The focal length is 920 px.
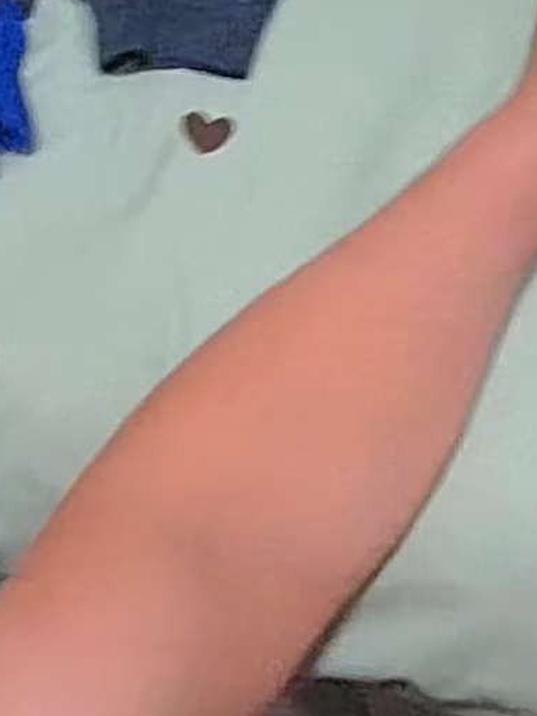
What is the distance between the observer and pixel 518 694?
0.367 m

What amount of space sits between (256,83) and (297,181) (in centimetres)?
5.5

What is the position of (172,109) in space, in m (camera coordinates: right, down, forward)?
(-0.047, -0.120, 0.430)

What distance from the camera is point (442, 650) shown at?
0.373 metres

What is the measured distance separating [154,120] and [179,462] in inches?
7.18

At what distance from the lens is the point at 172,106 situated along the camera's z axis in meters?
0.431

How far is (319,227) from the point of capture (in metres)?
0.417

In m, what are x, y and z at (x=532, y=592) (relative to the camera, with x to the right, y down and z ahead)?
(0.100, 0.086, 0.369)

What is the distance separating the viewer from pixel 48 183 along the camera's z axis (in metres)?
0.418

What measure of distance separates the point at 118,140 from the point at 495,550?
243 mm

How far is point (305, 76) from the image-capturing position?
0.432m

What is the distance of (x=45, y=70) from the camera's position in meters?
0.439

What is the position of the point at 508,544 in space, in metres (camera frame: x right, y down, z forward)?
(0.093, 0.070, 0.372)

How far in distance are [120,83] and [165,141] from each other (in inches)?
1.65

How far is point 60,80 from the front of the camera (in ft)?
1.435

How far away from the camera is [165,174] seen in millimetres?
421
